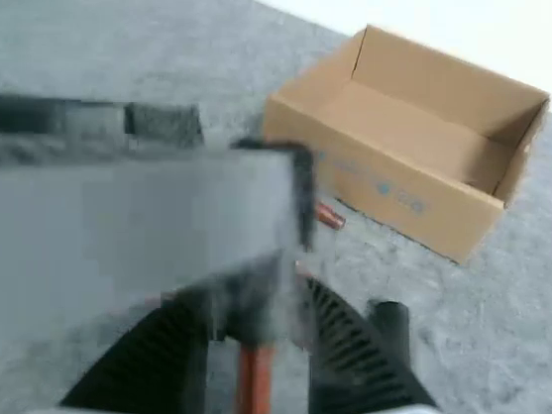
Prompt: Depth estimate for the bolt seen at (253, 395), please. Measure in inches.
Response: 4.7 inches, roughly.

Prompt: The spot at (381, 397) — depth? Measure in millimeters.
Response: The spot at (381, 397) sits about 82 millimeters away.

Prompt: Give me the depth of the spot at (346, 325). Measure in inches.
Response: Depth: 4.0 inches.

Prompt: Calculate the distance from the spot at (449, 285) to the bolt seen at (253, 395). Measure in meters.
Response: I get 0.169 meters.

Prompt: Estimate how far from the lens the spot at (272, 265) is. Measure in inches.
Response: Approximately 4.2 inches.

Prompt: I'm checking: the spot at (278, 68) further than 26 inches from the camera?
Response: no

